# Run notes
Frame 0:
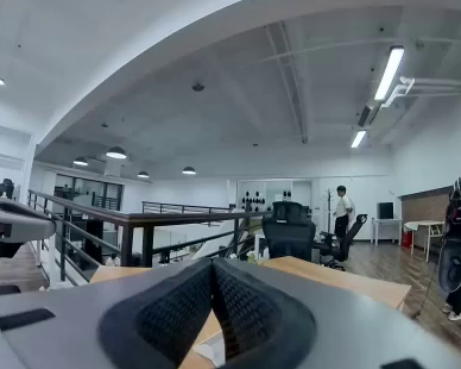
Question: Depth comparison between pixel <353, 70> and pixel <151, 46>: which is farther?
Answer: pixel <353, 70>

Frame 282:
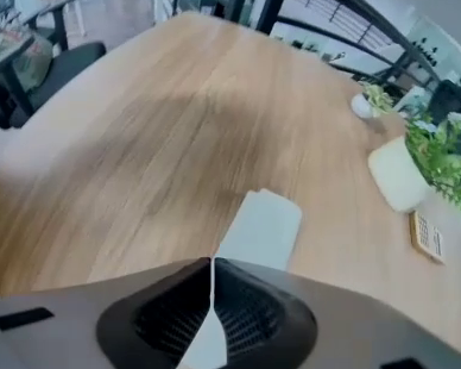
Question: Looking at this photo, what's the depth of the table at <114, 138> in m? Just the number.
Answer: 0.19

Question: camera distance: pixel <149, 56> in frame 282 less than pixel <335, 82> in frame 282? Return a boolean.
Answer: true

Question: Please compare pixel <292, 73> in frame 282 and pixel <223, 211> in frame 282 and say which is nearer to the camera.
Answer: pixel <223, 211> in frame 282

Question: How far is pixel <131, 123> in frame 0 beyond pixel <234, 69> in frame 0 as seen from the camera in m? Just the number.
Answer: 1.55

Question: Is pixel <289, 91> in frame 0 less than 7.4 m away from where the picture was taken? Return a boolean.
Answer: true

